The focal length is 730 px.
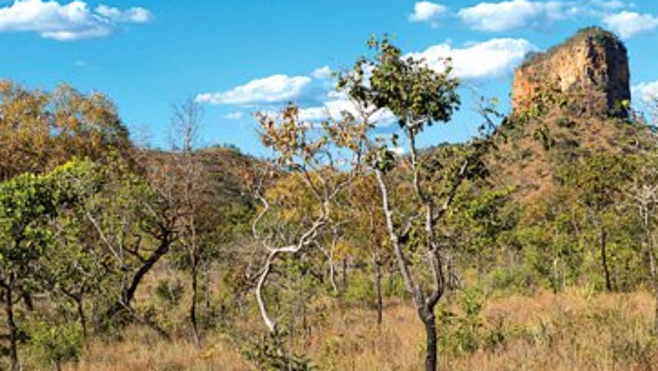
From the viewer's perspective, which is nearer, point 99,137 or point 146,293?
point 146,293

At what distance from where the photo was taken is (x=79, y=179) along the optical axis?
15.3 meters

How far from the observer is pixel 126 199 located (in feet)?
52.6

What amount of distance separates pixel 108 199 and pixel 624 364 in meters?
10.7

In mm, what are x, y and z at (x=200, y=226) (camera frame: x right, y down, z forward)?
(-3413, 1083, 18999)

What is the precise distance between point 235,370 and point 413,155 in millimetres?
4516

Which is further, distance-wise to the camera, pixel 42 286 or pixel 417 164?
pixel 42 286

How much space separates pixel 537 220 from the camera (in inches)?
1233

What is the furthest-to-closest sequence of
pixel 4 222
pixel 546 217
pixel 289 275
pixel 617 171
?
1. pixel 546 217
2. pixel 617 171
3. pixel 289 275
4. pixel 4 222

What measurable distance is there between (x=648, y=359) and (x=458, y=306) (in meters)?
9.85

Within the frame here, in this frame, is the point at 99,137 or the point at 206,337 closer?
the point at 206,337

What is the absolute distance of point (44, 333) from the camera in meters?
14.3

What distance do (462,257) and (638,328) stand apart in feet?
67.2

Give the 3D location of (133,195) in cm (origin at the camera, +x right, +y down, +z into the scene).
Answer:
(-451, 23, 1630)

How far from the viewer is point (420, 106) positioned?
9.88 m

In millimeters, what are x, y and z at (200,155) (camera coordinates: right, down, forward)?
(-3666, -853, 20404)

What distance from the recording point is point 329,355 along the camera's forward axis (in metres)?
12.4

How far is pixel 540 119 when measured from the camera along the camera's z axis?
33.3 ft

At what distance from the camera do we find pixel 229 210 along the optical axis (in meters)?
22.5

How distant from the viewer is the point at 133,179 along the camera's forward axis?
16.5 meters

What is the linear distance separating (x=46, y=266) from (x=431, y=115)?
904 centimetres

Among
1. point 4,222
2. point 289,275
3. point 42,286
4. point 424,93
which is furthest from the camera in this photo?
point 289,275

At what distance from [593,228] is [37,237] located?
18801 millimetres
